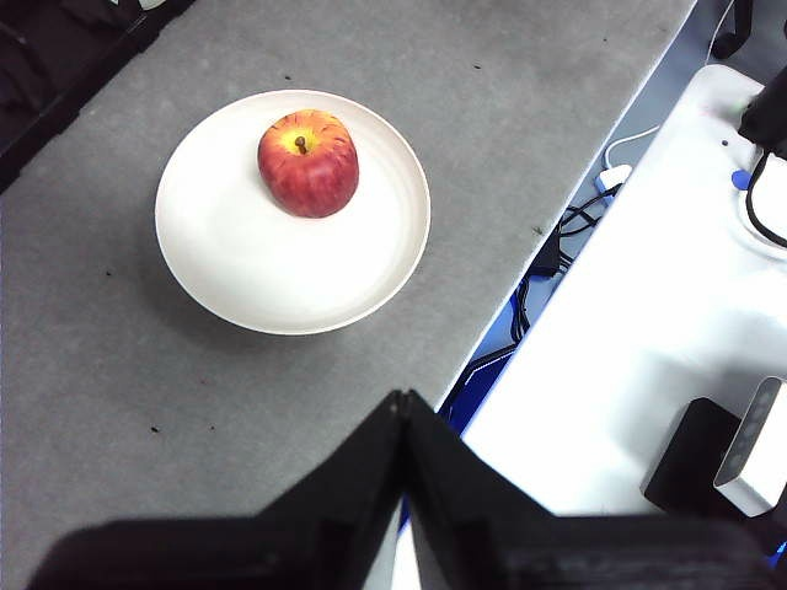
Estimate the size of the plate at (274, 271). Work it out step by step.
Actual size ~ 20.1 cm
Edge pixels: (155, 212), (429, 212)
Apparent size = 429 - 155 = 274 px
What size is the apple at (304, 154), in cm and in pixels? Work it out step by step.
Actual size ~ 7.9 cm
Edge pixels: (286, 116), (333, 211)
Apparent size = sqrt((333 - 286)**2 + (211 - 116)**2) = 106 px
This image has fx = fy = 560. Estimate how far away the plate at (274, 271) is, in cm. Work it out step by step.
Distance from the camera = focal length * actual size / apparent size = 560 * 20.1 / 274 = 41.1 cm
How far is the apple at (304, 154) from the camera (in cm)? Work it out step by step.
Distance from the camera = focal length * actual size / apparent size = 560 * 7.9 / 106 = 41.7 cm
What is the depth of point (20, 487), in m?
0.37
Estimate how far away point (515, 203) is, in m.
0.46
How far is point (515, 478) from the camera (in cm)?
38.9
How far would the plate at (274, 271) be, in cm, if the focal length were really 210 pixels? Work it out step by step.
Distance from the camera = focal length * actual size / apparent size = 210 * 20.1 / 274 = 15.4 cm
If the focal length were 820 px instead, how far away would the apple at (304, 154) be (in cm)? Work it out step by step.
Distance from the camera = focal length * actual size / apparent size = 820 * 7.9 / 106 = 61.1 cm
